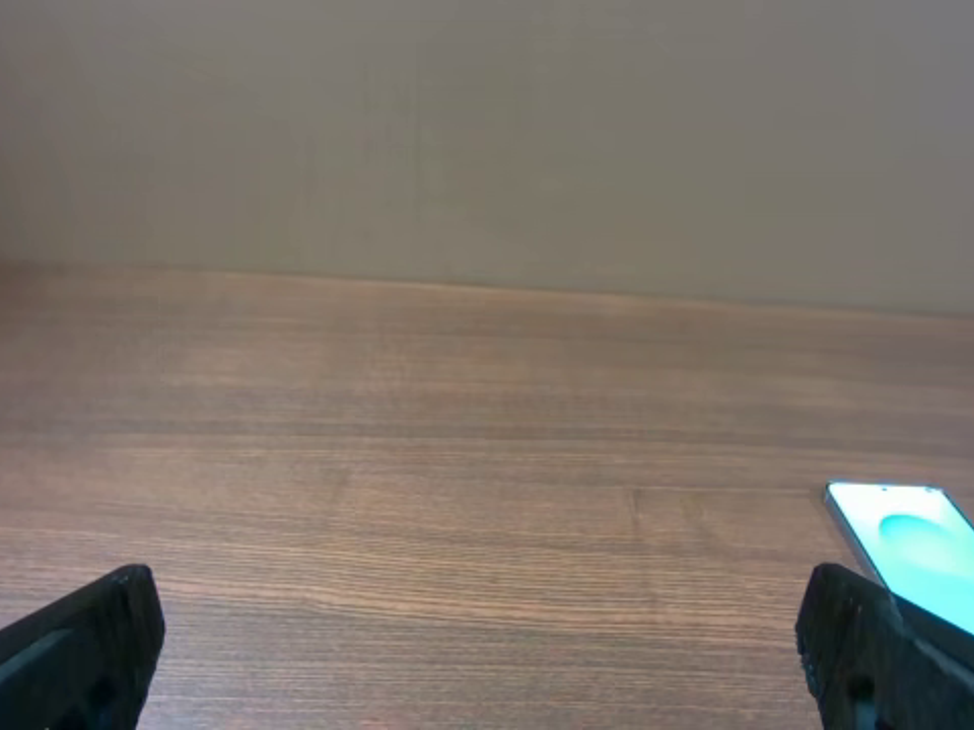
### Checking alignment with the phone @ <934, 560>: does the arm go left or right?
Right, as far as I can tell.

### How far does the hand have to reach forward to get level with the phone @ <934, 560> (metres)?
Roughly 0.187 metres ahead of the tips.

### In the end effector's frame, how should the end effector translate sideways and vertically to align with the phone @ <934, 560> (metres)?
It's 0.231 metres to the right and 0.165 metres down in the gripper's frame.

